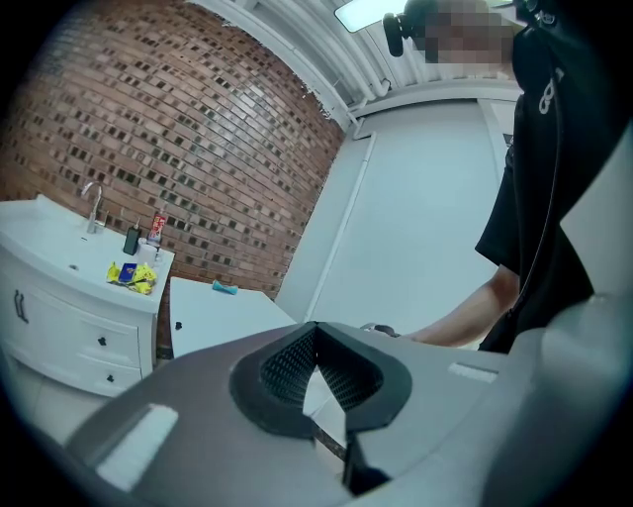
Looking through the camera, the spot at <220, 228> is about 823 mm away.
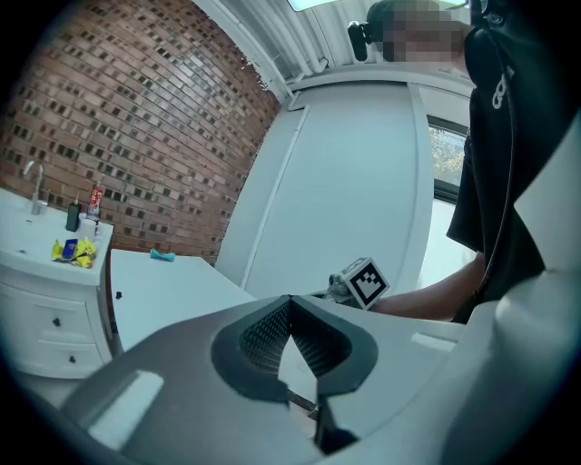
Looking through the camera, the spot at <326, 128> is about 937 mm away.
